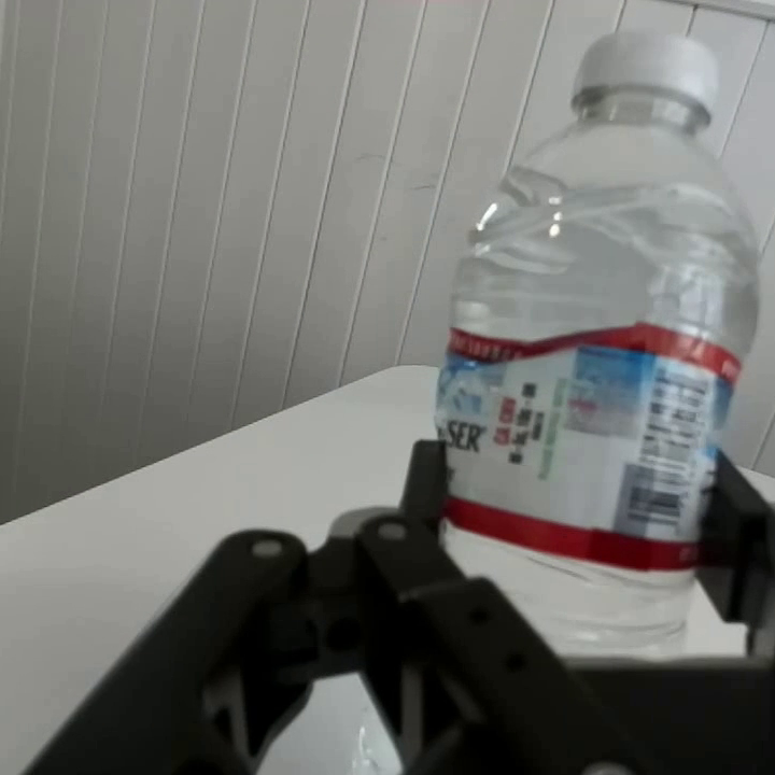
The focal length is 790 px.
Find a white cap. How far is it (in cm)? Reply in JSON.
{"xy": [648, 68], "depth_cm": 15.6}
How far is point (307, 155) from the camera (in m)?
1.134
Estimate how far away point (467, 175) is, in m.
1.060
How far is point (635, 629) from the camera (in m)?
0.147
